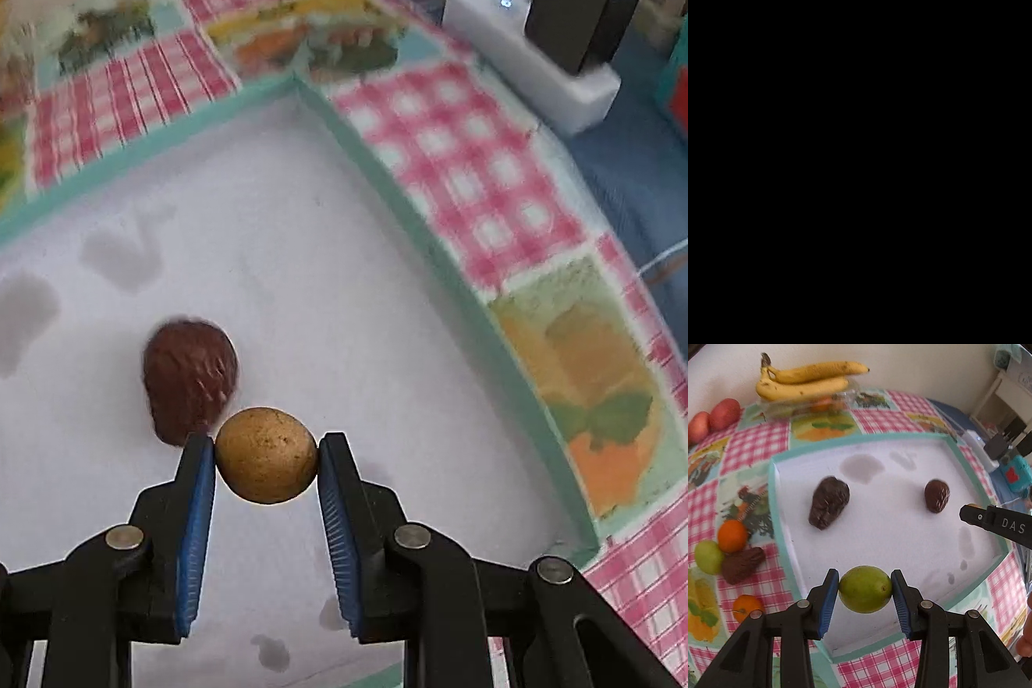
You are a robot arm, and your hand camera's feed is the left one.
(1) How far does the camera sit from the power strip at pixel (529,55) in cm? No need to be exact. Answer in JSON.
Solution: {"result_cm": 21}
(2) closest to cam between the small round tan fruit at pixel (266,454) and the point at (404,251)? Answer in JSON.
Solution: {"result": "small round tan fruit at pixel (266,454)"}
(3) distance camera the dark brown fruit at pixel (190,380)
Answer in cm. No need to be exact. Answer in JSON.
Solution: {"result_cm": 15}
